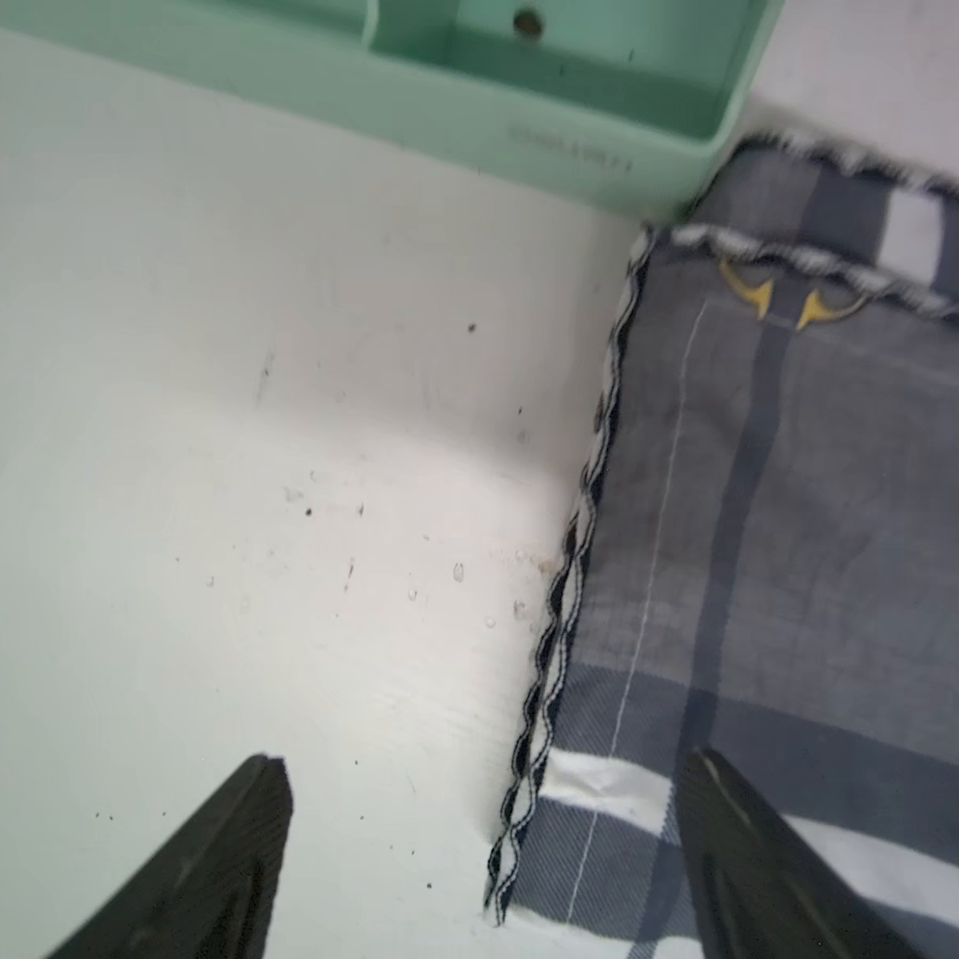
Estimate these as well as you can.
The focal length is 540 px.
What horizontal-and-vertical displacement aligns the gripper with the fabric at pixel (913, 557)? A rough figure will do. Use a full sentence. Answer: To line the gripper up with the fabric at pixel (913, 557), it should move 116mm right and 3mm up.
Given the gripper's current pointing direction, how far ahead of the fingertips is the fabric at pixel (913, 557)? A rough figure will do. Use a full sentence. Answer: The remaining forward travel before the fingers are even with the fabric at pixel (913, 557) is 59mm.
